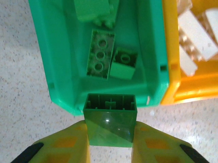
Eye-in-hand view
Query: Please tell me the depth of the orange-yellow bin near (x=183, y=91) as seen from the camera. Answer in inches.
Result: I'd estimate 6.4 in.
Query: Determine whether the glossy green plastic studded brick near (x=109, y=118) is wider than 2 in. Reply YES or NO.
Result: NO
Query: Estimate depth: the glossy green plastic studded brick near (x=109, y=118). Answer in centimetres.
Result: Roughly 8.0 cm.
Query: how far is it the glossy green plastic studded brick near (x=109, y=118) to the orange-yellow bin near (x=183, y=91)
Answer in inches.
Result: About 4.9 in apart.
